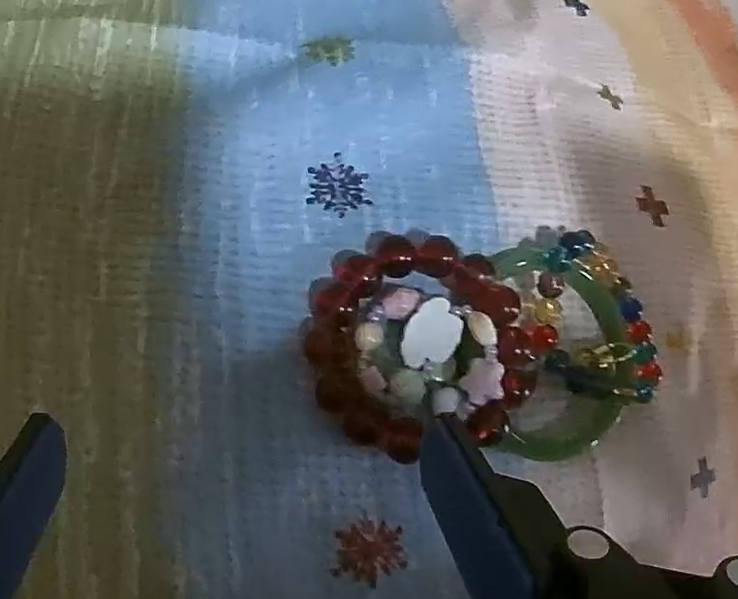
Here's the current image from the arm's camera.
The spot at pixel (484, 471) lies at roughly 98 mm from the camera.
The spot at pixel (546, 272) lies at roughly 207 mm from the camera.
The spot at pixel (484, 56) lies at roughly 238 mm from the camera.
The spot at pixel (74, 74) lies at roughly 174 mm from the camera.
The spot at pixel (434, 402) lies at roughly 179 mm from the camera.
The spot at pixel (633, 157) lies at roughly 249 mm from the camera.
